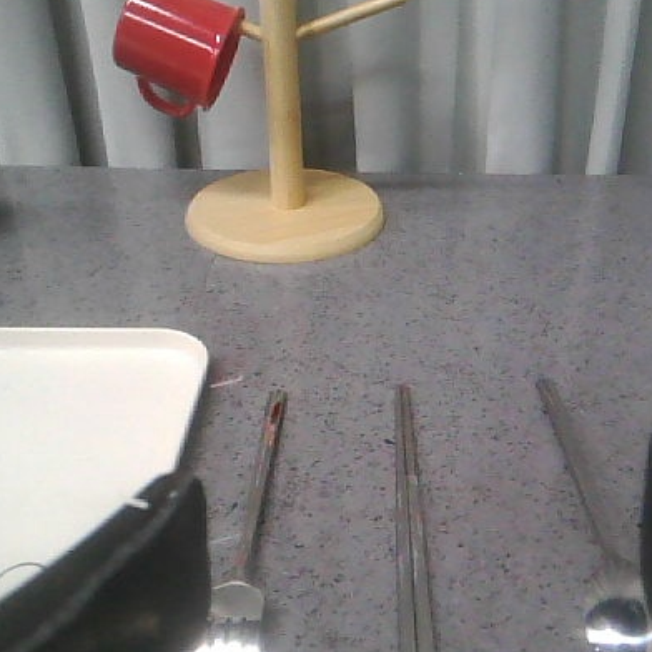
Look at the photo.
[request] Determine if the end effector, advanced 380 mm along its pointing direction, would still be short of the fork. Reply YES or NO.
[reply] NO
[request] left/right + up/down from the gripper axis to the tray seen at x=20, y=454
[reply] Move the gripper 194 mm to the left and 137 mm down.
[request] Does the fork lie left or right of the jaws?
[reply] Left, that's it.
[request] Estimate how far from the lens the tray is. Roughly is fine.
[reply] 396 mm, roughly.
